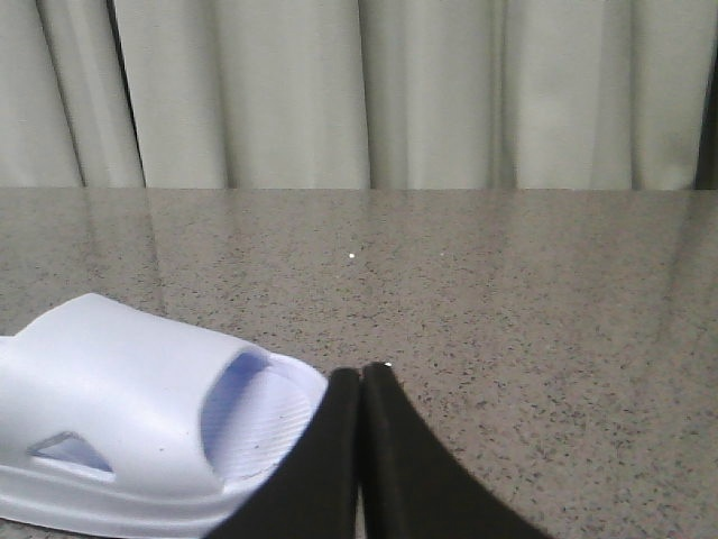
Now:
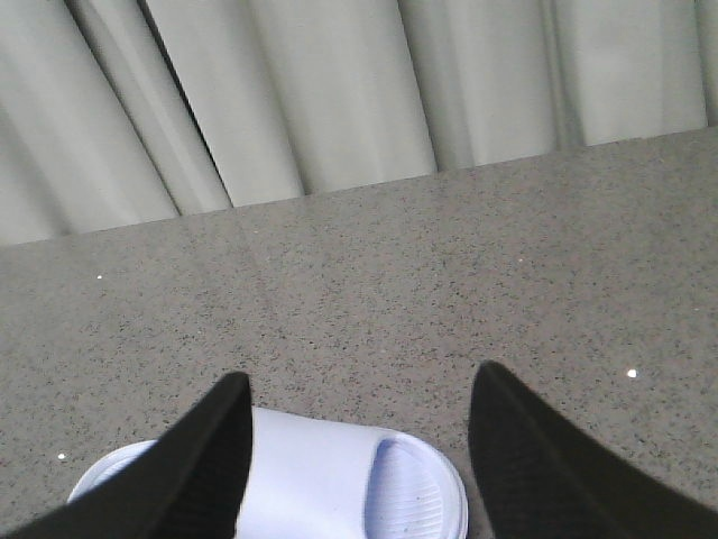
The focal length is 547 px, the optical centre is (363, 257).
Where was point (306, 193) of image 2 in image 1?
[230, 187]
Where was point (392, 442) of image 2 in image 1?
[264, 365]
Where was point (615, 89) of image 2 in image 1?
[550, 137]
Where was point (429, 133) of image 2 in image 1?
[368, 147]
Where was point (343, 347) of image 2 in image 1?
[232, 299]
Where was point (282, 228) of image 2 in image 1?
[194, 207]
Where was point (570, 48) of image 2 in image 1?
[513, 91]
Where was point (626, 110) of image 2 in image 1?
[559, 160]
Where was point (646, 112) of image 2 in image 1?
[577, 165]
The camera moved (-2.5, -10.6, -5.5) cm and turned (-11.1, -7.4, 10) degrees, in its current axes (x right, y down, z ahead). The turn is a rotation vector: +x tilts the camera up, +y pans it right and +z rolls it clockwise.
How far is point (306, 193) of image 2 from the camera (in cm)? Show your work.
Match in image 1: (230, 187)
Lens distortion: small
With the camera's turn undone = (230, 187) rotated by (11.1, 7.4, -10) degrees = (279, 98)
Parallax in y = 98 − 193 = -95 px
Pixels from centre = 98 − 257 = -159 px
Depth = (focal length × move down − pixels from centre × move ahead) ÷ parallax = (547 × (-10.6) − (-159) × (-5.5)) ÷ (-95) = (-5798.2 − 874.5) ÷ (-95) = -6672.7 ÷ (-95) = 70.2 cm
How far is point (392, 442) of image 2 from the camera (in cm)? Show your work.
Match in image 1: (264, 365)
Lens distortion: small
With the camera's turn undone = (264, 365) rotated by (11.1, 7.4, -10) degrees = (347, 266)
Parallax in y = 266 − 442 = -176 px
Pixels from centre = 266 − 257 = 9 px
Depth = (focal length × move down − pixels from centre × move ahead) ÷ parallax = (547 × (-10.6) − 9 × (-5.5)) ÷ (-176) = (-5798.2 − (-49.5)) ÷ (-176) = -5748.7 ÷ (-176) = 32.7 cm
